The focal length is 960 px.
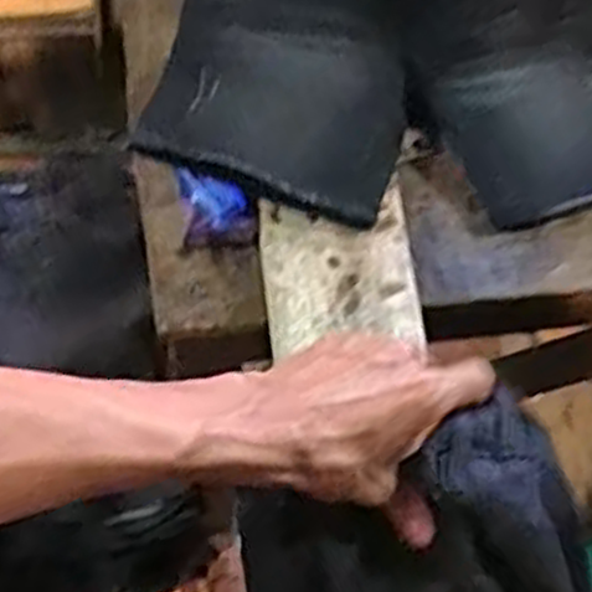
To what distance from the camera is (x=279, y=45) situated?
705mm

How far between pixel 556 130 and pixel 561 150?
17 millimetres

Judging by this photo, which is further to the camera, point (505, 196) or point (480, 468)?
point (505, 196)

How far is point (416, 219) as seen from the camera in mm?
682

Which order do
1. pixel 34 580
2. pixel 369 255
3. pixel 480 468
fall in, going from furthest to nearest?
1. pixel 34 580
2. pixel 369 255
3. pixel 480 468

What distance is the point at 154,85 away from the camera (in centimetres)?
69.3

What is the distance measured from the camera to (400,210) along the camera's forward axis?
0.667 meters

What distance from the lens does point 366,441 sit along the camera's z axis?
1.592ft

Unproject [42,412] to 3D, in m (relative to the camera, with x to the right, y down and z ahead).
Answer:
(-0.106, 0.049, 0.394)

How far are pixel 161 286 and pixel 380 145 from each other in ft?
0.608

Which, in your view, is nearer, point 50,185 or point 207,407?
point 207,407

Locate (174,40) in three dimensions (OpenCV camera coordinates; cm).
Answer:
(-9.2, -19.3, 71.8)

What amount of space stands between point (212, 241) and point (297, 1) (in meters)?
0.202

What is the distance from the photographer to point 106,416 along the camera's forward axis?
41.3cm

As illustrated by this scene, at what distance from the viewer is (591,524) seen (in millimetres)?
1542

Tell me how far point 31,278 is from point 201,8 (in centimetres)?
40.0

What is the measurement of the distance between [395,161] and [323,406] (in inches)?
10.33

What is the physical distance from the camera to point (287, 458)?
46.3 cm

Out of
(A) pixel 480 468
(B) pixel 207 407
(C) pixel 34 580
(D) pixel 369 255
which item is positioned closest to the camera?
(B) pixel 207 407

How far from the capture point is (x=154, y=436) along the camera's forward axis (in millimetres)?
423

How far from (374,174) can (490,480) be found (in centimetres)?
24.7

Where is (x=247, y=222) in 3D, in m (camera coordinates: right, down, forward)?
(-0.033, -0.049, 0.646)
